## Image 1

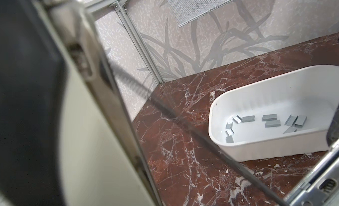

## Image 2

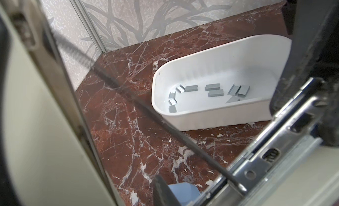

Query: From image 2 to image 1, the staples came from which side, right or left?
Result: left
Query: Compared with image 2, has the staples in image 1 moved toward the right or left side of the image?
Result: right
